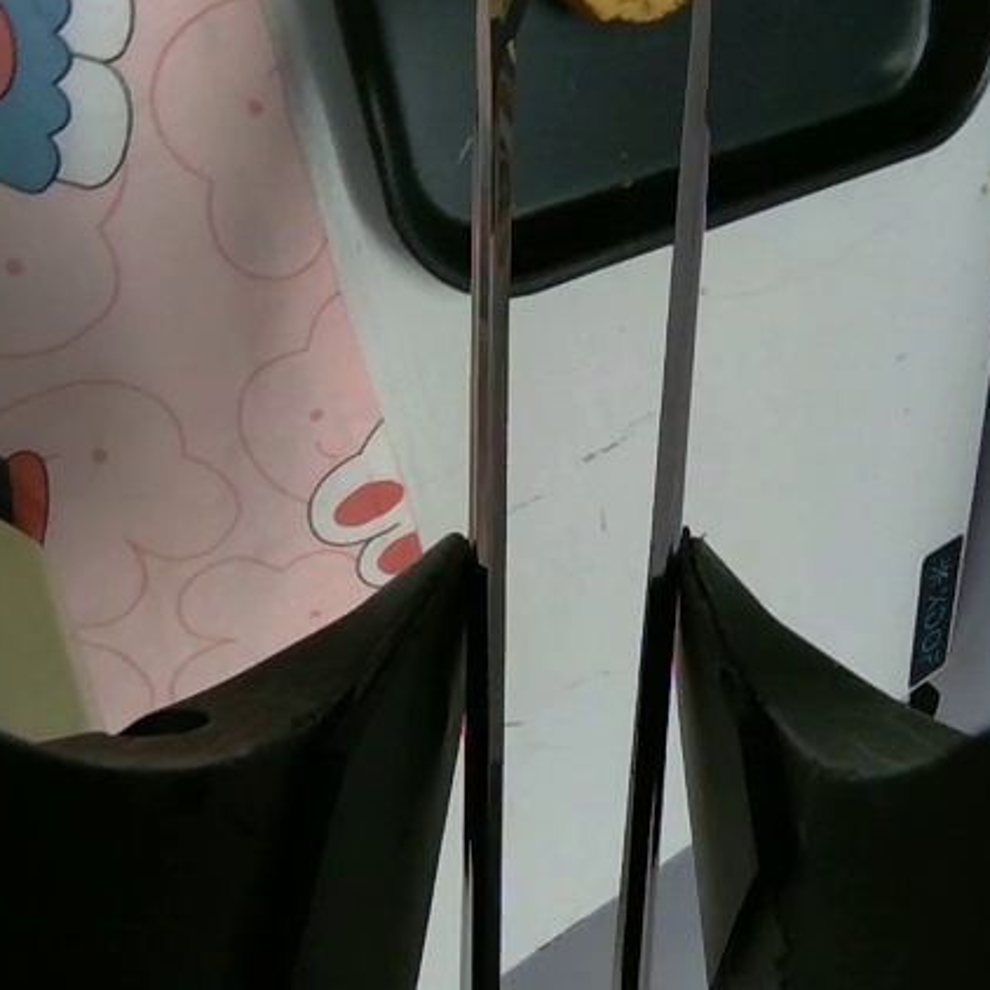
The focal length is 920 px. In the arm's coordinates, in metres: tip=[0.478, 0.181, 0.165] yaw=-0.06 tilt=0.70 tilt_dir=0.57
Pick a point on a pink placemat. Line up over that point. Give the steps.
Pink placemat: at (102, 308)
Spot straight below the gripper: (293, 288)
Error right in the image ≈ -0.048 m
Error up in the image ≈ 0.004 m
Image right, in the arm's axes = (cos(yaw), sin(yaw)) = (cos(-0.06), sin(-0.06)) = (0.998, -0.060)
Image up, in the arm's axes = (-sin(yaw), cos(yaw)) = (0.060, 0.998)
Move = error right · image right + error up · image up = -0.048 · (0.998, -0.060) + 0.004 · (0.060, 0.998) = (-0.048, 0.007) m
Target = tip + move = (0.478, 0.181) + (-0.048, 0.007) = (0.430, 0.188) m
Length of the move = √((-0.048)² + 0.007²) = 0.049 m
Lined up before moving (within 0.02 m)? 0.049 ≥ 0.02, so no
